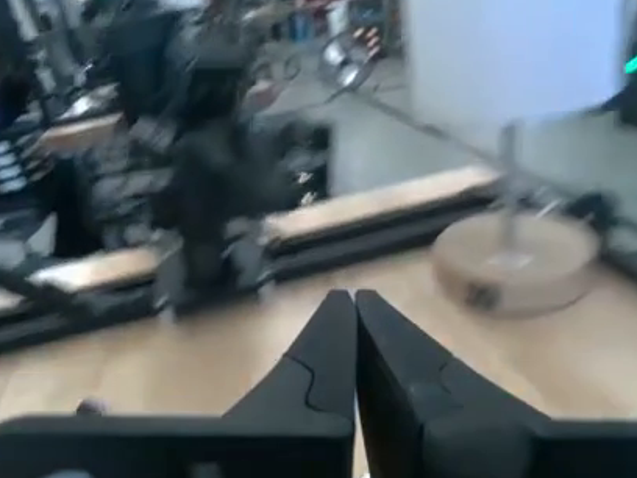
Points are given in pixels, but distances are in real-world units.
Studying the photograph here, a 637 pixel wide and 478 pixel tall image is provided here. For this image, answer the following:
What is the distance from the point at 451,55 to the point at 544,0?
0.070 m

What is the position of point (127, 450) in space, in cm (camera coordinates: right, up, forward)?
(-1.3, -1.4, 3.4)

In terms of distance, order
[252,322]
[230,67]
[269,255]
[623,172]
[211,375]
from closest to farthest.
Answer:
[230,67], [211,375], [252,322], [269,255], [623,172]

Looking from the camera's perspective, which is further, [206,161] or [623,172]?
[623,172]

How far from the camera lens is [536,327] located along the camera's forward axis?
0.462 m

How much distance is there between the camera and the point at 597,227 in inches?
23.50

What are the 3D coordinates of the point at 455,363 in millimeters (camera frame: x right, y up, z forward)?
(20, -18, 75)

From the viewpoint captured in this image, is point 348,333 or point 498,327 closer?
point 348,333

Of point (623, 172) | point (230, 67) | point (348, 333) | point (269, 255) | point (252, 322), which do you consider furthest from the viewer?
point (623, 172)

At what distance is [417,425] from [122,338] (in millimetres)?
536

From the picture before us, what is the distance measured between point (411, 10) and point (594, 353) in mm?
313

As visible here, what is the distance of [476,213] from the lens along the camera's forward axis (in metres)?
0.680

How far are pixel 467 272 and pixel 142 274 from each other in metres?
0.389

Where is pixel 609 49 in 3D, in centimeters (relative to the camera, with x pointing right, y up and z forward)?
(21.0, 13.7, 37.1)

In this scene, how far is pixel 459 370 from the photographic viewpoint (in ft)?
0.244

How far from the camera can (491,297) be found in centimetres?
49.4

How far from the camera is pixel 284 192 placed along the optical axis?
0.354 meters

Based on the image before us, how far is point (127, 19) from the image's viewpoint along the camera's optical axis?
1.226ft

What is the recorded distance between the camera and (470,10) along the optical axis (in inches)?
14.59

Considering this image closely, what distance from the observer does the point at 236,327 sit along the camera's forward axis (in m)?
0.530

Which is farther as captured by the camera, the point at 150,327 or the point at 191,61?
the point at 150,327

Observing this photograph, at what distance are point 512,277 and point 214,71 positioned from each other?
0.327m

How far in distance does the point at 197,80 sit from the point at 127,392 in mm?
283
